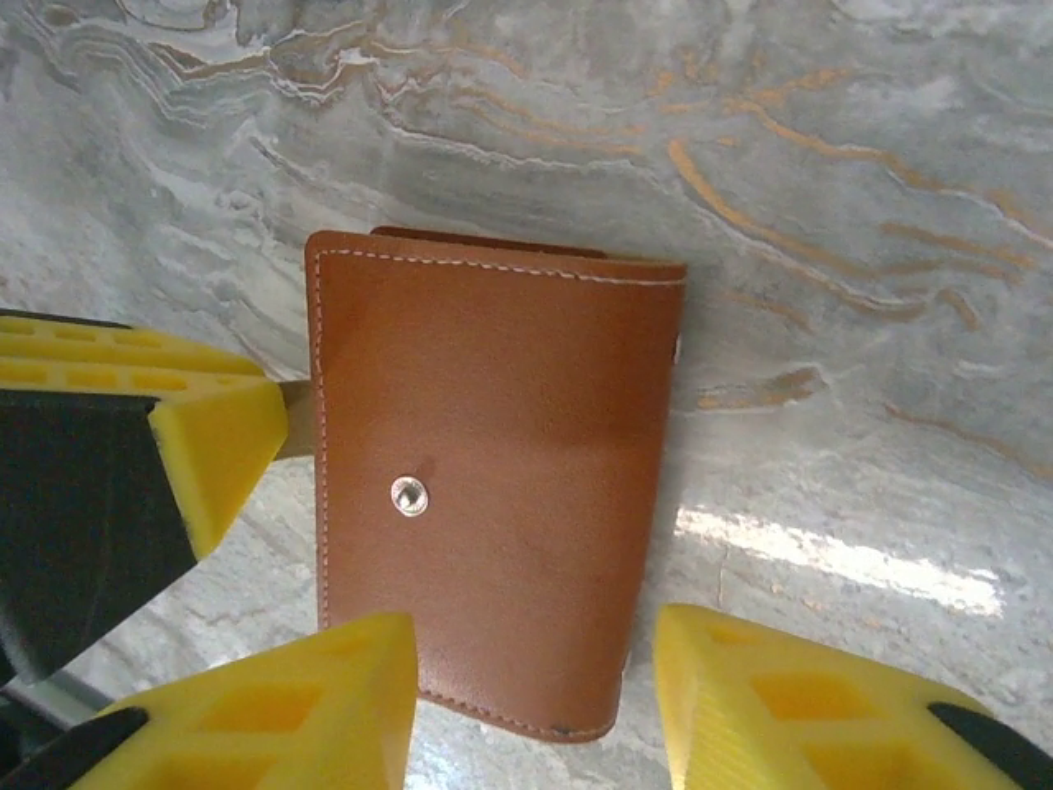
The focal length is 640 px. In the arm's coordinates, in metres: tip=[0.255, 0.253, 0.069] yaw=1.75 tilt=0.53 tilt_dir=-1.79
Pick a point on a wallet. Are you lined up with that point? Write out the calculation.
Wallet: at (491, 374)
Spot straight below the gripper: (628, 532)
Offset right in the picture: about -0.025 m
Offset up in the picture: about 0.031 m
Picture right, in the arm's axes = (cos(yaw), sin(yaw)) = (cos(1.75), sin(1.75)) = (-0.178, 0.984)
Picture up, in the arm's axes = (-sin(yaw), cos(yaw)) = (-0.984, -0.178)
Move = offset right * picture right + offset up * picture up = -0.025 * (-0.178, 0.984) + 0.031 * (-0.984, -0.178) = (-0.026, -0.030) m
Target = tip + move = (0.255, 0.253) + (-0.026, -0.030) = (0.229, 0.223) m
Length of the move = sqrt((-0.026)^2 + (-0.030)^2) = 0.040 m
Lined up (within 0.02 m)? 0.040 >= 0.02, so no
